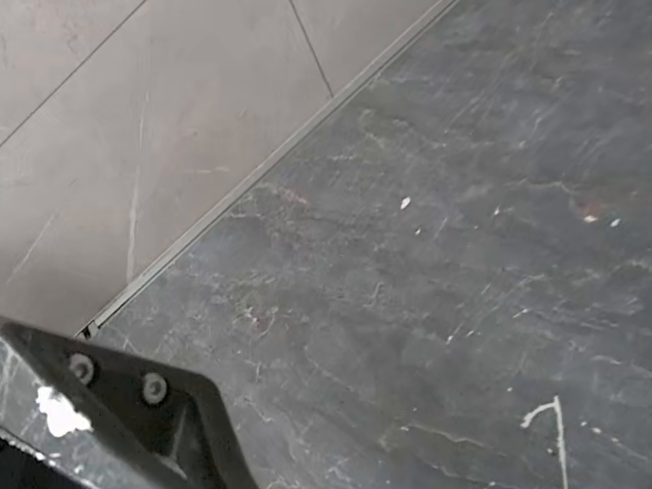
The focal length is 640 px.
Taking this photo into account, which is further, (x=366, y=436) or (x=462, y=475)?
(x=366, y=436)

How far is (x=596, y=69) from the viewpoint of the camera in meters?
0.592

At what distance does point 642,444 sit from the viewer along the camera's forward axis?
408mm

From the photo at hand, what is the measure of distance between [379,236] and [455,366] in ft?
0.448

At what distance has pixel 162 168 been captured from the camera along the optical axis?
0.707 meters

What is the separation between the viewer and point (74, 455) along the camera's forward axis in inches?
4.54

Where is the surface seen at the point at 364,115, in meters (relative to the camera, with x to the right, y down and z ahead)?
(0.026, -0.109, 0.676)

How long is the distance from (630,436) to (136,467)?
363 millimetres

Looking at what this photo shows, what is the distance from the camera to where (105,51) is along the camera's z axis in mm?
623

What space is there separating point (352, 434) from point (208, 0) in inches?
16.43

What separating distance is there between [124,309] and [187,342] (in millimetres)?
106

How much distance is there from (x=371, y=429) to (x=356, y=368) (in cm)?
5.0

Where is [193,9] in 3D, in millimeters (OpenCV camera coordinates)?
(-134, -211, 655)

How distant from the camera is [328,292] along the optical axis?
558 mm

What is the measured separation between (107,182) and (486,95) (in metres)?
0.360

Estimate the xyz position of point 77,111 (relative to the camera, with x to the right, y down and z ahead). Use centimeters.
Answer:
(-24.8, -12.8, 63.0)

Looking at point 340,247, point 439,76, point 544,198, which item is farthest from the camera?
point 439,76

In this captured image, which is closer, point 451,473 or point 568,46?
point 451,473

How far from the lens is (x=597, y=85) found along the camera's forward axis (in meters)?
0.583

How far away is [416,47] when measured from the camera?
707 mm

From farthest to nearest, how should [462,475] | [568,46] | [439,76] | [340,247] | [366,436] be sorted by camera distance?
[439,76] → [568,46] → [340,247] → [366,436] → [462,475]

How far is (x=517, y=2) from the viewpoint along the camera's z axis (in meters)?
0.681

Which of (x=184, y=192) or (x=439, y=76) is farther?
(x=184, y=192)
